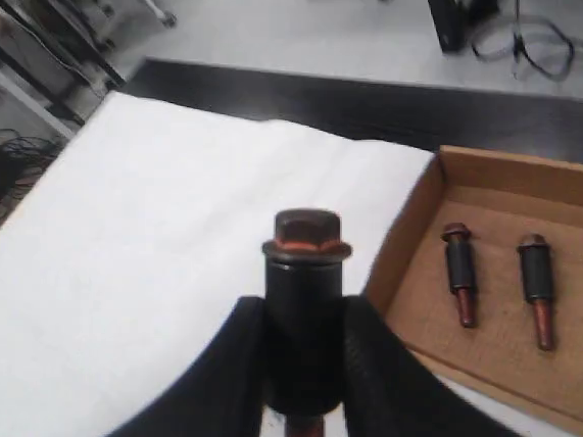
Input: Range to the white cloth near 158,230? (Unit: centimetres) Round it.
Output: 46 centimetres
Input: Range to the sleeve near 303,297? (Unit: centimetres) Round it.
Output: 10 centimetres
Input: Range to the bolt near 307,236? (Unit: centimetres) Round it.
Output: 11 centimetres
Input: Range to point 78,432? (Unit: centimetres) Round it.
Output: 41 centimetres
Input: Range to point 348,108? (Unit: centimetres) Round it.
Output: 43 centimetres
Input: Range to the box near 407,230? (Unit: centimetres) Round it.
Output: 35 centimetres
